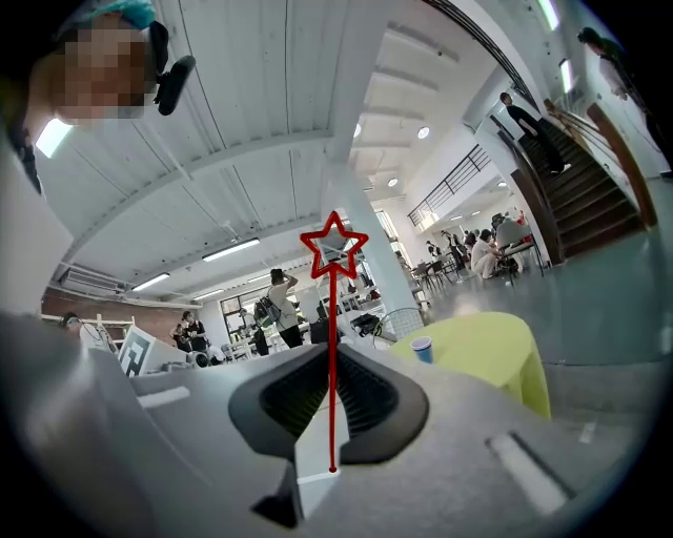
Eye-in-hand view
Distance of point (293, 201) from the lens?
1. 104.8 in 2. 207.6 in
1
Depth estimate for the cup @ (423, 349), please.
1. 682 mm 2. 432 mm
2
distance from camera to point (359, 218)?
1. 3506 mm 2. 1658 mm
2
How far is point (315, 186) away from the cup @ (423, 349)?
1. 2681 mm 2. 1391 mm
1
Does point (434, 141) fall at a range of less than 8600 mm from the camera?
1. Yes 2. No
1
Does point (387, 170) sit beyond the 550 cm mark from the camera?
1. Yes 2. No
1
